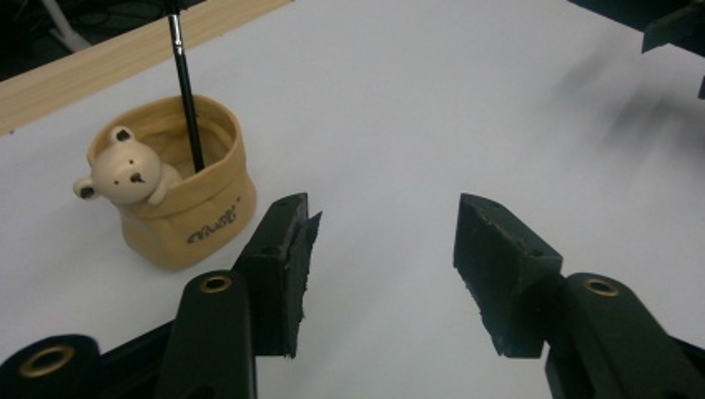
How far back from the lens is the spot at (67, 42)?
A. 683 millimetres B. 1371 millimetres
B.
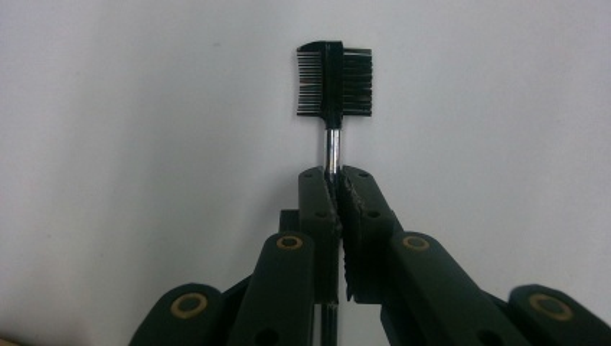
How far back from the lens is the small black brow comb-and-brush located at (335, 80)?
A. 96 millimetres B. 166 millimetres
A.
